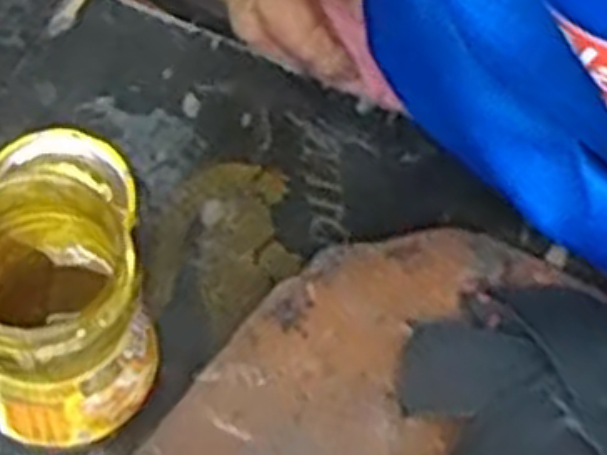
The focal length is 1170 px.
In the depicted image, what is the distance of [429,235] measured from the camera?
43.1cm

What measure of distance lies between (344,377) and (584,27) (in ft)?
0.61

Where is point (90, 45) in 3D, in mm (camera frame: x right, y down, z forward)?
(-88, -75, 476)

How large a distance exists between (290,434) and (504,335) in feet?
0.25

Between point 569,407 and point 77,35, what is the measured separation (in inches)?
9.61

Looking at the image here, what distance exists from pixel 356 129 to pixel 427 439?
0.13 meters

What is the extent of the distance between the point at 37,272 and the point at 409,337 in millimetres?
130

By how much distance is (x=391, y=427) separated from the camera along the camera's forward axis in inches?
15.59

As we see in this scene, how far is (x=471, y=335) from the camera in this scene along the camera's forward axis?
0.40m

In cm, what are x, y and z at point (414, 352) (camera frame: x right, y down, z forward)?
(3.6, 4.2, 40.4)

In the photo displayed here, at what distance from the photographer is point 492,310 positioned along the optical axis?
41.4 cm

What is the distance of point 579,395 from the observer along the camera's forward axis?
1.213ft

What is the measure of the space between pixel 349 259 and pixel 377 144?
6.4cm

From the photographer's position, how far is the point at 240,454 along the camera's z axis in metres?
0.39

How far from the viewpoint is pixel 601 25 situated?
0.24 meters

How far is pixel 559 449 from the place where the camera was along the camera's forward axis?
0.36 meters

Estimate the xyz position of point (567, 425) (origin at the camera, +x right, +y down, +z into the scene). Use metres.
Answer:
(0.077, 0.058, 0.362)

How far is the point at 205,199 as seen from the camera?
0.45 meters
